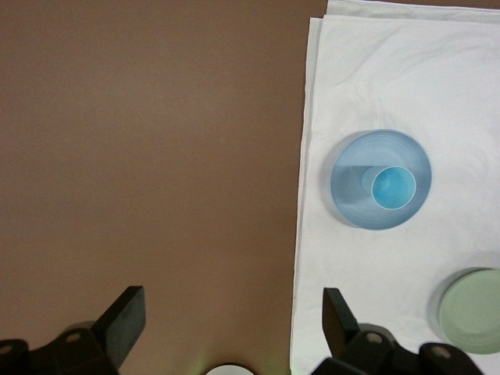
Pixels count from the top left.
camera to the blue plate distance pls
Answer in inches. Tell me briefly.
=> The depth is 23 in.
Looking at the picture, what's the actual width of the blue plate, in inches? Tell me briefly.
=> The blue plate: about 8 in.
